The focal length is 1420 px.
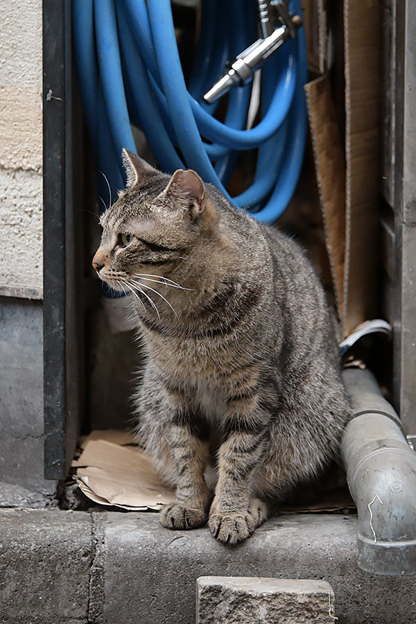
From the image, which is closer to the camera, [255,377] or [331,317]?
[255,377]

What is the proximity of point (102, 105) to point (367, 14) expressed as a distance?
1149 mm

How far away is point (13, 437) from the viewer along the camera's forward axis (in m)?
4.94

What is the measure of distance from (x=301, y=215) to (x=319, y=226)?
0.36 ft

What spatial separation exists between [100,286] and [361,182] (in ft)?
4.33

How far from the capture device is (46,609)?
4289 millimetres

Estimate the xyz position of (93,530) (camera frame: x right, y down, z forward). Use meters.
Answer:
(-0.36, 0.68, 4.41)

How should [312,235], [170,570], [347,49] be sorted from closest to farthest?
[170,570], [347,49], [312,235]

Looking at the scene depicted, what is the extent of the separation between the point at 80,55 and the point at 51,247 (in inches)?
30.5

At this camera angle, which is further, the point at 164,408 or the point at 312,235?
the point at 312,235

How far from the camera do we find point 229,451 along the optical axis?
4477 millimetres

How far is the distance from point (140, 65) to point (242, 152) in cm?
145

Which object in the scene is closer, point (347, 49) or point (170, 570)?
point (170, 570)

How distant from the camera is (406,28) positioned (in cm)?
489

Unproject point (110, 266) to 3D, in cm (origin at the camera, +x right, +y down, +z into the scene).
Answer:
(-28, -13, 407)

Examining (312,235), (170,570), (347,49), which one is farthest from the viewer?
(312,235)

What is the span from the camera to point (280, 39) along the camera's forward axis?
5535 millimetres

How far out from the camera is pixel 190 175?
3.83 metres

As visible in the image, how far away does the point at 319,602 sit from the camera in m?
3.92

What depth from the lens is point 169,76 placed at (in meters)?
4.88

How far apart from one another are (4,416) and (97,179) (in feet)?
4.04

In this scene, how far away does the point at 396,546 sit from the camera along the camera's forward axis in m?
3.75

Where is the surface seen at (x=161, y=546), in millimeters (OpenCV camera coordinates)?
(-140, 711, 4305)
